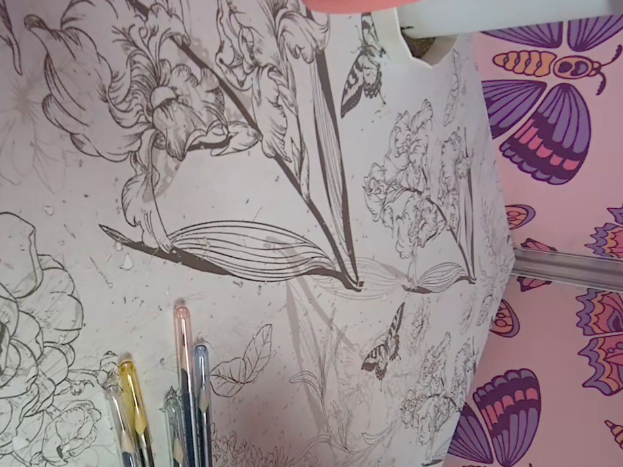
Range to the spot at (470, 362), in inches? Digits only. 29.8
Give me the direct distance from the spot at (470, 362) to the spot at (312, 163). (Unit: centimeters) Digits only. 54.1
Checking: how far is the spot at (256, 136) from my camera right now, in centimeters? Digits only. 27.5
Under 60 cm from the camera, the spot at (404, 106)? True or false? True.
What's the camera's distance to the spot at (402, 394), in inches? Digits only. 21.5
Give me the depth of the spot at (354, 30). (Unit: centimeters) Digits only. 35.2
